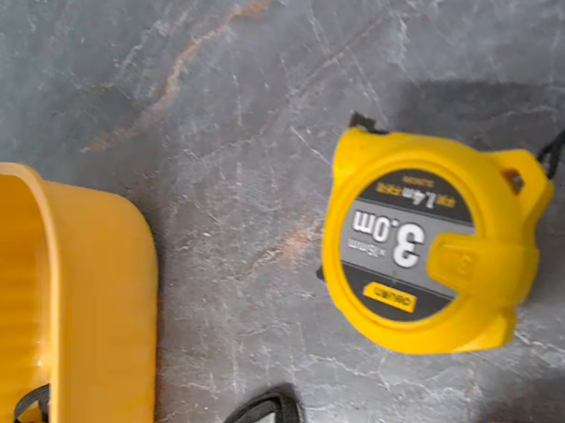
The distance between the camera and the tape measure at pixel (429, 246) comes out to 0.131 m.
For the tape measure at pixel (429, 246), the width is 0.059 m.
